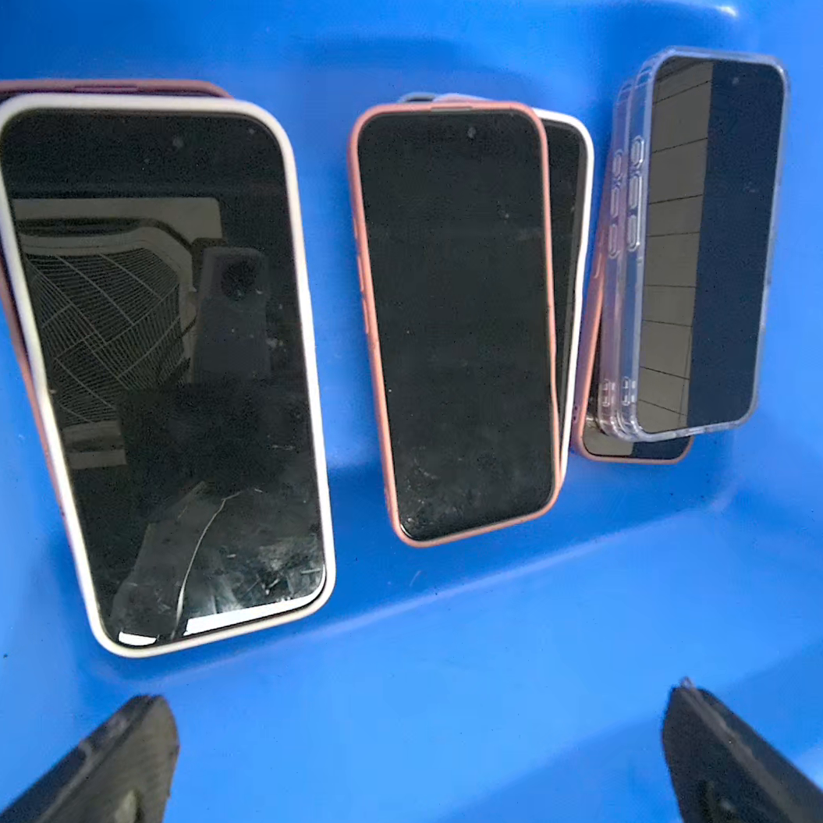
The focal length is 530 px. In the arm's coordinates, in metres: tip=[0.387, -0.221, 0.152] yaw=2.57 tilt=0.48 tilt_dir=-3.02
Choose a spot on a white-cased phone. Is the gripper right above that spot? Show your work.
White-cased phone: at (164, 367)
Where the gripper would land: (298, 532)
Gap right in the picture ≈ -0.037 m
Gap up in the picture ≈ 0.054 m
Picture right, in the arm's axes = (cos(yaw), sin(yaw)) = (cos(2.57), sin(2.57)) = (-0.841, 0.541)
Picture up, in the arm's axes = (-sin(yaw), cos(yaw)) = (-0.541, -0.841)
Move = gap right * picture right + gap up * picture up = -0.037 * (-0.841, 0.541) + 0.054 * (-0.541, -0.841) = (0.002, -0.065) m
Goal = tip + move = (0.387, -0.221) + (0.002, -0.065) = (0.389, -0.286) m
Length of the move = sqrt(0.002^2 + (-0.065)^2) = 0.065 m
Lined up (within 0.02 m)? 0.065 >= 0.02, so no
